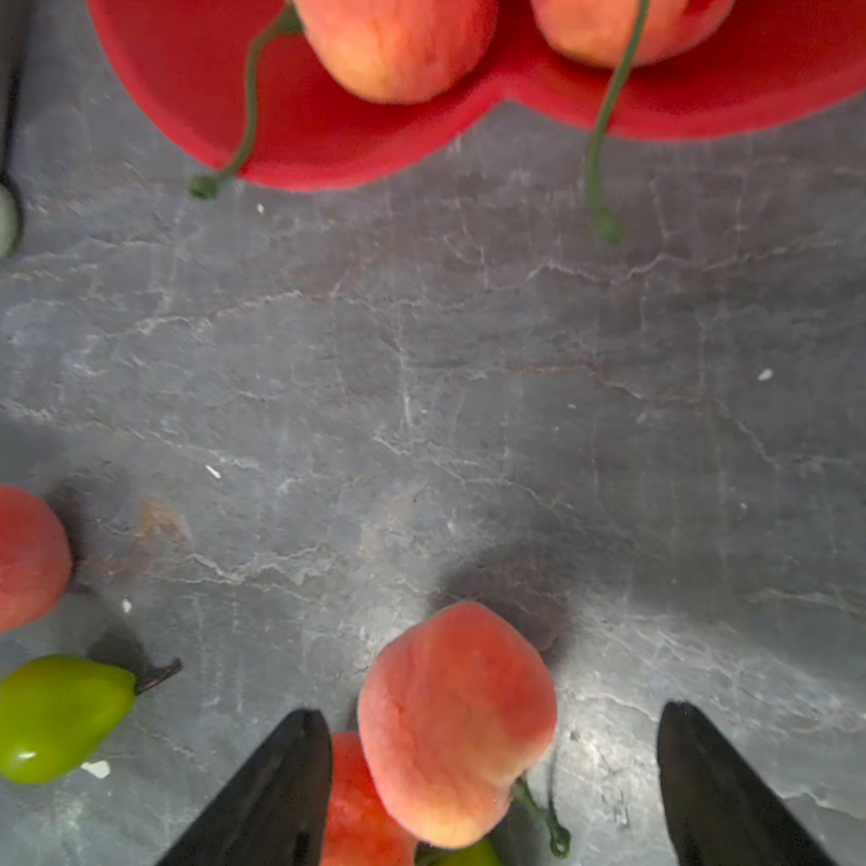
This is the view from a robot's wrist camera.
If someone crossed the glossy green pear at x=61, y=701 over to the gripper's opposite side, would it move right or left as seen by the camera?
right
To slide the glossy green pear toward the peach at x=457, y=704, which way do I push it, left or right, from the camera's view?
right
